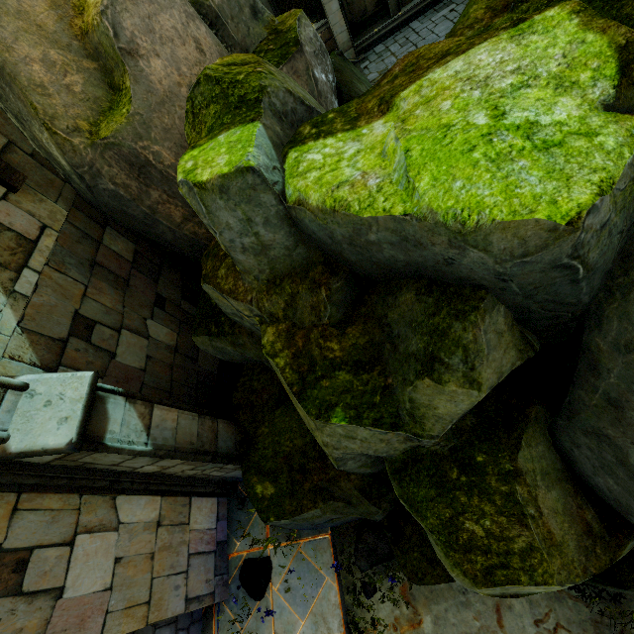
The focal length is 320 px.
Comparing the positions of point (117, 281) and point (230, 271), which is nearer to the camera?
point (230, 271)

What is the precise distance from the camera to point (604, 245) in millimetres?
1910

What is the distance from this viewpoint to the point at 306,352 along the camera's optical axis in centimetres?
333

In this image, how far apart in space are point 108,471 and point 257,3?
24.9ft

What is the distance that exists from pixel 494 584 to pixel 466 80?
12.7 feet

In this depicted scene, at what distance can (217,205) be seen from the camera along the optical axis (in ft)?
9.50

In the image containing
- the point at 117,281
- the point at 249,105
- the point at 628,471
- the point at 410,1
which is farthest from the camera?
the point at 410,1

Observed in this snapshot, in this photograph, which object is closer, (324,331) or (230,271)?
(324,331)

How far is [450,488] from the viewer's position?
2.81 meters

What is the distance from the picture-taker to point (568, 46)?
206 cm

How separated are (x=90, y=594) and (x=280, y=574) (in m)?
2.62

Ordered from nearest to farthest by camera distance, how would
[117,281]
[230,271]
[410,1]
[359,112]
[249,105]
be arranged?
[359,112], [249,105], [230,271], [117,281], [410,1]

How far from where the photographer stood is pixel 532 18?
2336 mm

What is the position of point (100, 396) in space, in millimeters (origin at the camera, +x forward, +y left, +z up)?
(3607, 2463, -907)

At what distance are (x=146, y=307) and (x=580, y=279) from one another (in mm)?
6440

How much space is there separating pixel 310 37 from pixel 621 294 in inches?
243

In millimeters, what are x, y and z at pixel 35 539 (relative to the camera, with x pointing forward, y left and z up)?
(3441, 3060, -2414)

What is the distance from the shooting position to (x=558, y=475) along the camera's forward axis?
2822 millimetres

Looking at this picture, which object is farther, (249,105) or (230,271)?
(230,271)

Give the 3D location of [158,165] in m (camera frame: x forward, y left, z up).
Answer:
(4.02, 2.01, 1.92)

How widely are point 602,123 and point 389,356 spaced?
213 centimetres

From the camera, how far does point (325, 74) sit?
5.88 meters

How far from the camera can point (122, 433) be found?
3633mm
